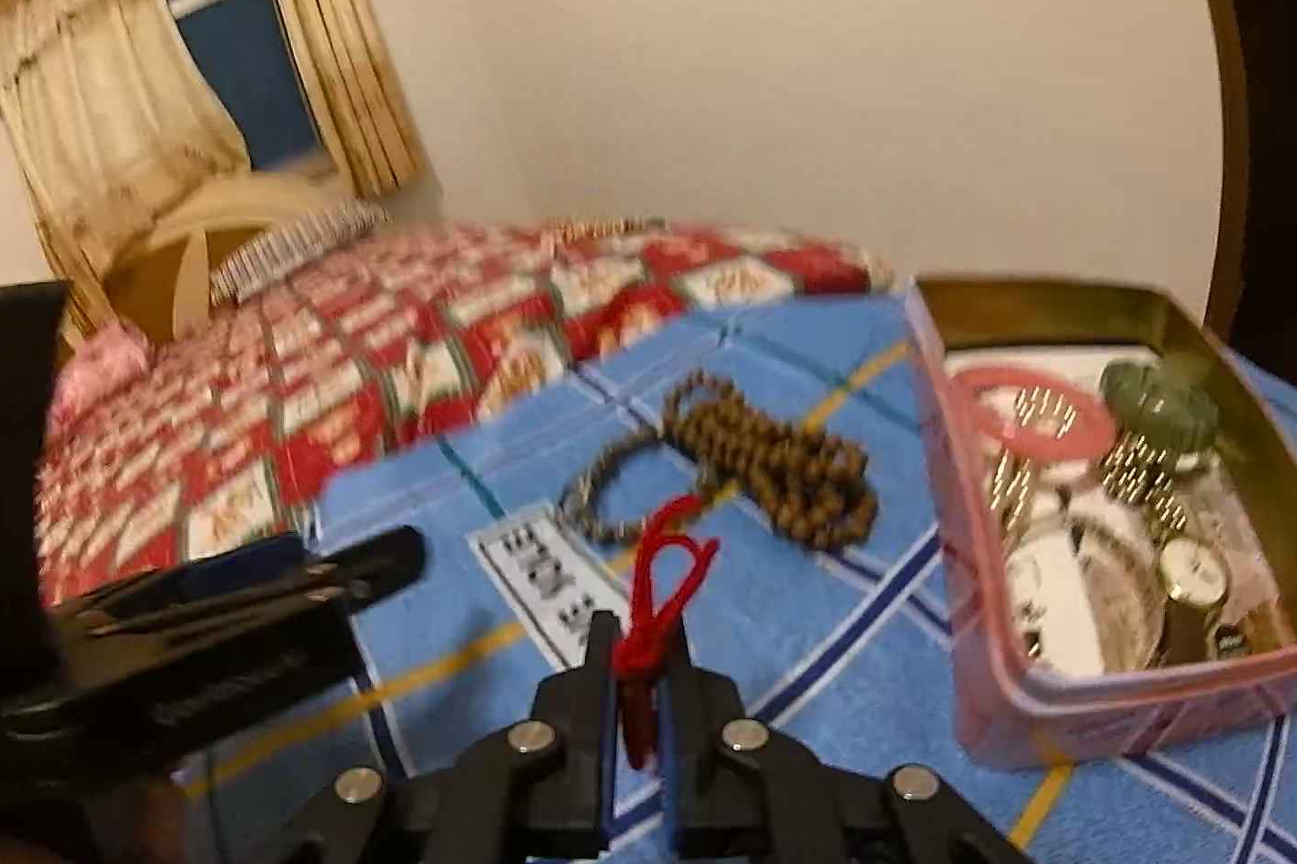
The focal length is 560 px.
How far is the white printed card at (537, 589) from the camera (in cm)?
20.6
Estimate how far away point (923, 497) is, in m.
0.186
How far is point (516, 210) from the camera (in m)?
2.140
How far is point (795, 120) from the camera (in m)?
1.121
